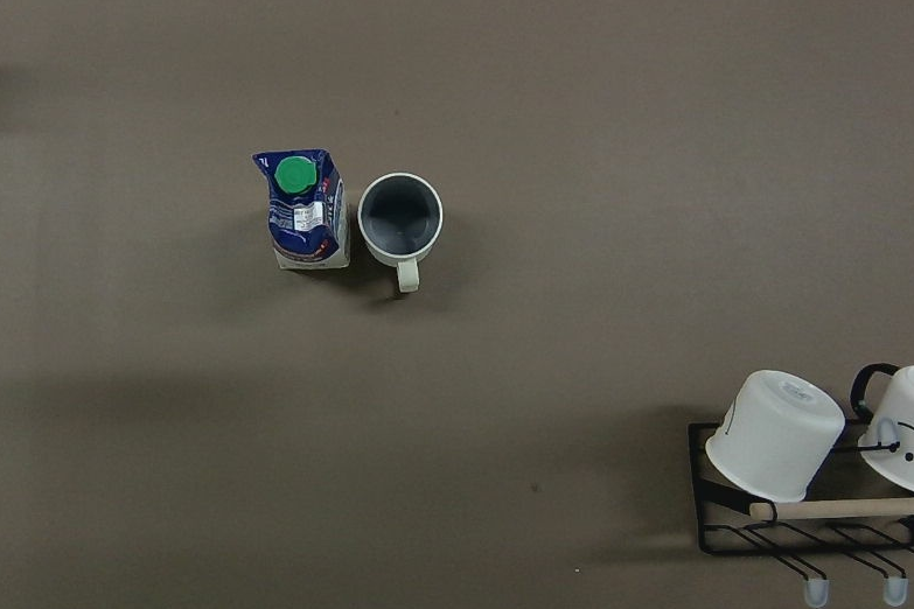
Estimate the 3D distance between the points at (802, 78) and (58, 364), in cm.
86.2
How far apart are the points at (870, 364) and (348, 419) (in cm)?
55.2
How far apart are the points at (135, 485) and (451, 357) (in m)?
0.357
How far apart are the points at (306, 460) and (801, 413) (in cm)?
47.2
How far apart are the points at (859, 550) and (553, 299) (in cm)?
39.8
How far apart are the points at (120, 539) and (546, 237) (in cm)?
55.0
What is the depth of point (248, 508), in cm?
83.4
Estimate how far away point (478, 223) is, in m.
0.861
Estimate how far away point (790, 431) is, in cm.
68.3
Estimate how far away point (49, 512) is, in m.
0.825
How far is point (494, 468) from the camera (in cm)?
83.9
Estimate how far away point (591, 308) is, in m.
0.851
